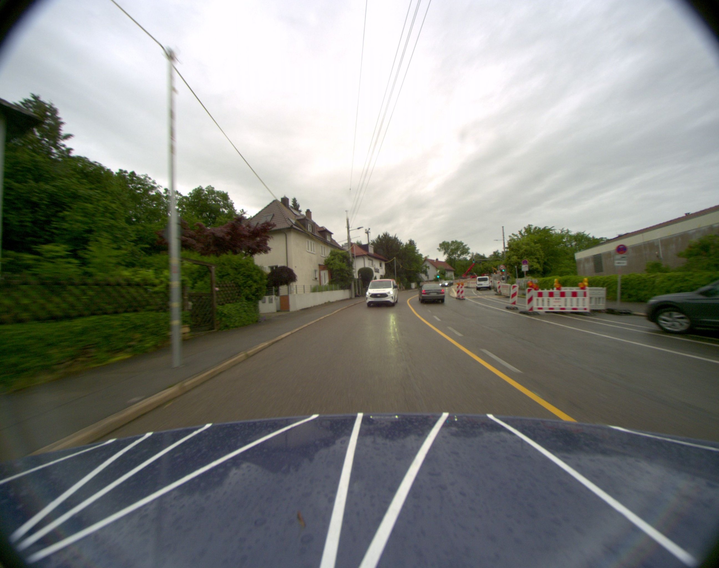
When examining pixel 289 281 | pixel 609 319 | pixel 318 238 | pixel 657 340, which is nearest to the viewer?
pixel 657 340

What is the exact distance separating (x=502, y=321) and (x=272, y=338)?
873cm

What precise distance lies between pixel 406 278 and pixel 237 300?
43383 millimetres

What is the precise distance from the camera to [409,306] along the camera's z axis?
1740 cm

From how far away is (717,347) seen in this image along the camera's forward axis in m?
5.75

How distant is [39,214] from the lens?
10.9 meters

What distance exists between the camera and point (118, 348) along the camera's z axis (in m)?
5.56

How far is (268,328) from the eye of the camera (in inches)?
399

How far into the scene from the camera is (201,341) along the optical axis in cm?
778

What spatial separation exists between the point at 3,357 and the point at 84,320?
67.6 inches

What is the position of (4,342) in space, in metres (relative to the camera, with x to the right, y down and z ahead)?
(-5.56, 0.87, 3.94)

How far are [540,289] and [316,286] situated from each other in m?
20.0

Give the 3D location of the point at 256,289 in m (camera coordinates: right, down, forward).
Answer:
(-4.61, 0.11, 11.18)

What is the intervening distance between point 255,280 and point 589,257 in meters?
37.3

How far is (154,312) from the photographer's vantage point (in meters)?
6.77

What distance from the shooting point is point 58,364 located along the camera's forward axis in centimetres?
447

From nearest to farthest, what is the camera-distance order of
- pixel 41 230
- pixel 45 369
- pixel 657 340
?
pixel 45 369 → pixel 657 340 → pixel 41 230

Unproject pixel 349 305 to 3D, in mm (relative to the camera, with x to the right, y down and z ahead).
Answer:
(-821, 1408, 18886)

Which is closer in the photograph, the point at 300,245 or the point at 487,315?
the point at 487,315

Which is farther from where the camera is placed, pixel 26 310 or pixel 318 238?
pixel 318 238

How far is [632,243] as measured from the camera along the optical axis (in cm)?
2380

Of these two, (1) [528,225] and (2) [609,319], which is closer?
(2) [609,319]

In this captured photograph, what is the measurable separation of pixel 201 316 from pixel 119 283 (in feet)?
9.09
